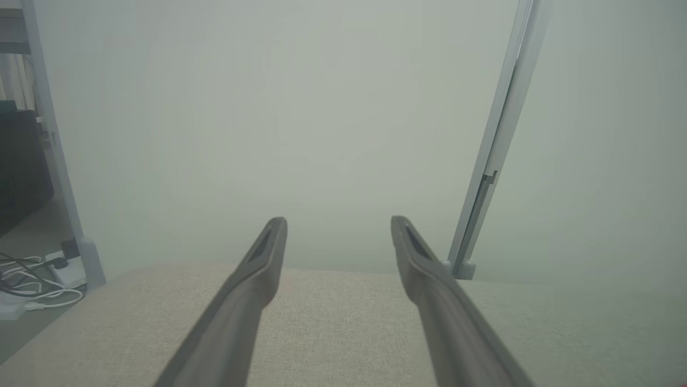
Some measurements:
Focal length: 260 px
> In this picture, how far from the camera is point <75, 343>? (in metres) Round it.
0.26
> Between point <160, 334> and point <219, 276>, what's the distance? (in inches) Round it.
5
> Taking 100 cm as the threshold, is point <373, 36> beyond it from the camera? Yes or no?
no
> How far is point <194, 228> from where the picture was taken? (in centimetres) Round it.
65
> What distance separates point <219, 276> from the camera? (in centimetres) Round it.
39
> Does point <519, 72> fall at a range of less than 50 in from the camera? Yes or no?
yes
